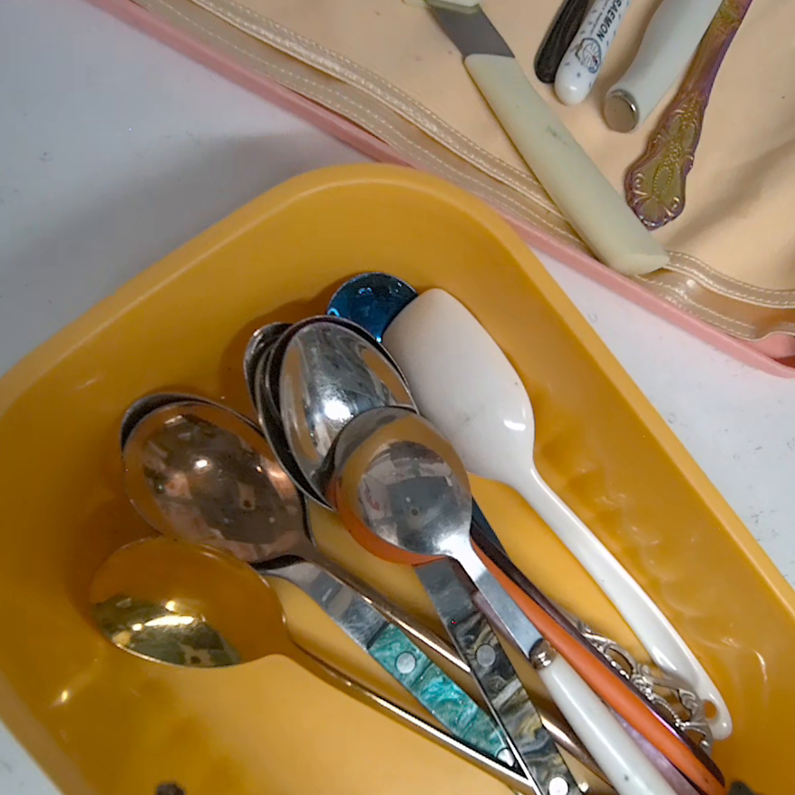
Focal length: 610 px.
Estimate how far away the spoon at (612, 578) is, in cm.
21.0
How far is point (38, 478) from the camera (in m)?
0.152
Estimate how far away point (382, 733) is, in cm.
20.5
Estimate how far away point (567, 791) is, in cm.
19.5
